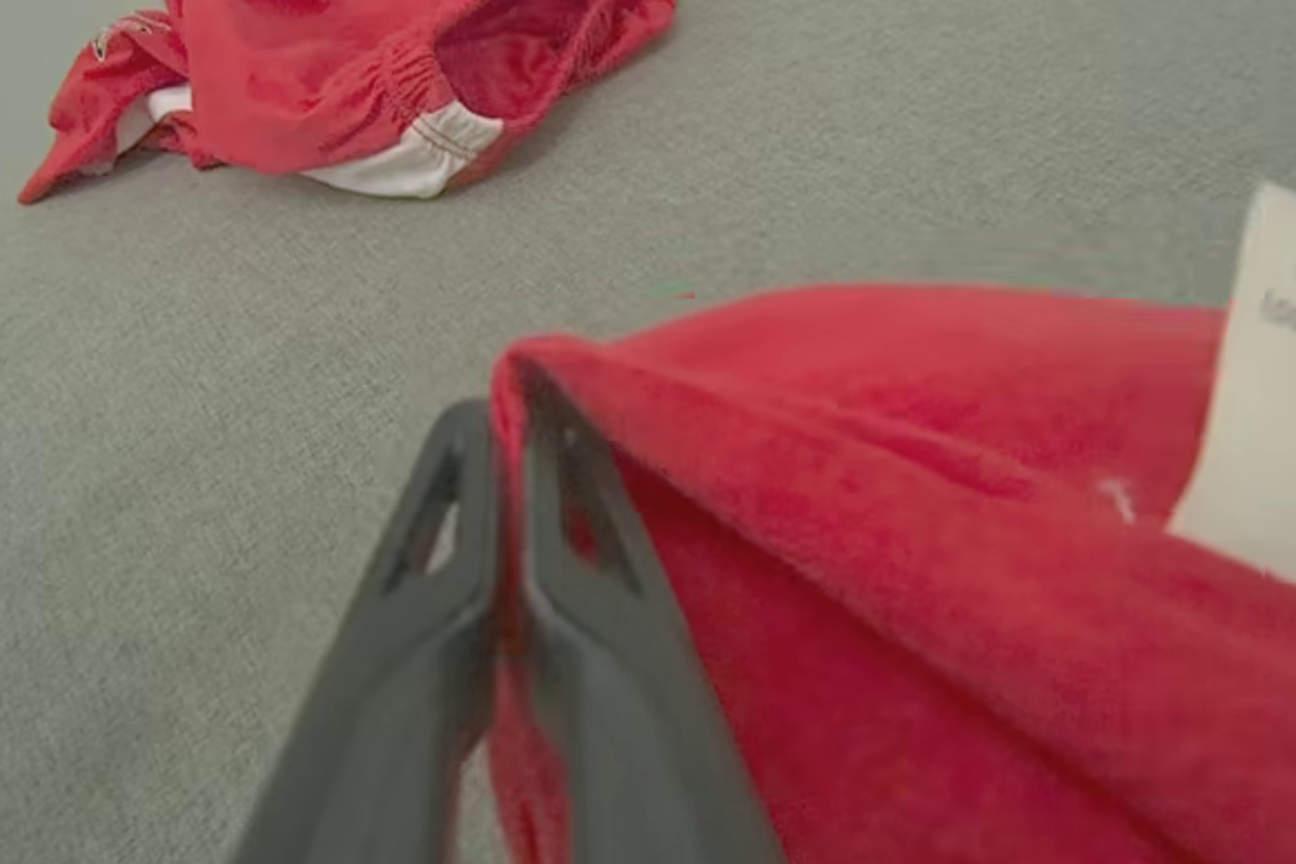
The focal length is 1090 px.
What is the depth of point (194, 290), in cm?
34.3
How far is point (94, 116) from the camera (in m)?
0.409
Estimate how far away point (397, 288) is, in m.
0.307
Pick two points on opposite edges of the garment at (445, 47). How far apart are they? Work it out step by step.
Actual span ≈ 23.9 cm
Endpoints: (52, 124), (672, 3)
Span in pixels = √((672 − 52)² + (124 − 3)²) = 632 px
